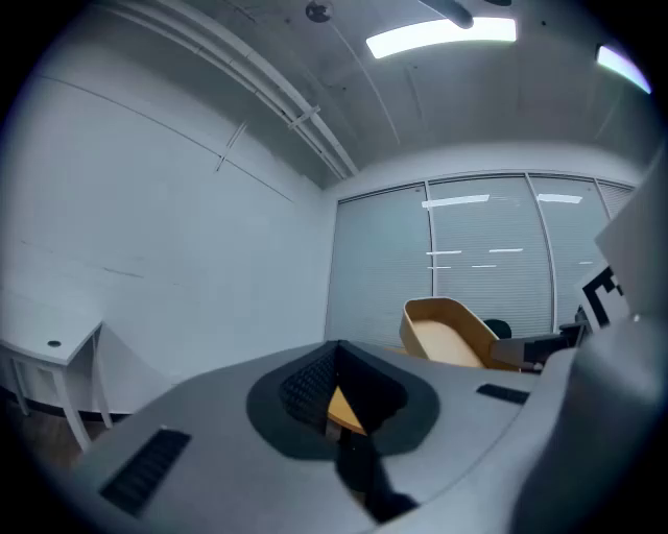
the container @ (446, 332) distance from viewpoint: 0.21 m
the point at (234, 307) depth value: 1.06 m
the point at (426, 193) distance from viewpoint: 1.32 m
lens-to-point at (297, 311) distance: 1.58 m
viewer distance to the point at (258, 332): 1.21 m
the point at (379, 267) distance from viewpoint: 1.44 m
depth at the point at (434, 227): 1.24 m
